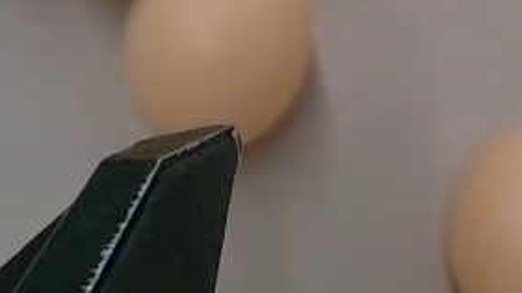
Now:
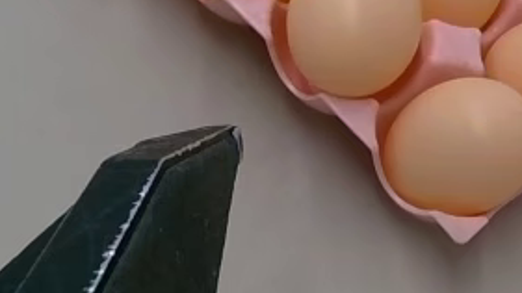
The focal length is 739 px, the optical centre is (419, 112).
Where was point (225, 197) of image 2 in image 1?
on the gripper
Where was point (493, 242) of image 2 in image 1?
out of view
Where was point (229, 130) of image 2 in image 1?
on the gripper
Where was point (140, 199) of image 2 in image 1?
on the gripper
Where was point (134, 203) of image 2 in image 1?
on the gripper
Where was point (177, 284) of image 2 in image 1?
on the gripper
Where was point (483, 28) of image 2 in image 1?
out of view
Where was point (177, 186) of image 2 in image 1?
on the gripper
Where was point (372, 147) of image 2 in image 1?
out of view
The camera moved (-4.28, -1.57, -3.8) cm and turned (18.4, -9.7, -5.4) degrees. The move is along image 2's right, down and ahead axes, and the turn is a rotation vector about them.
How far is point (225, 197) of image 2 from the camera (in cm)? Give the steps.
Match in image 1: it moves with the camera, so can't triangulate
Depth ~ 9.6 cm
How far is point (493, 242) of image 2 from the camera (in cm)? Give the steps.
Match in image 1: out of view, so can't triangulate
Depth ~ 22.8 cm
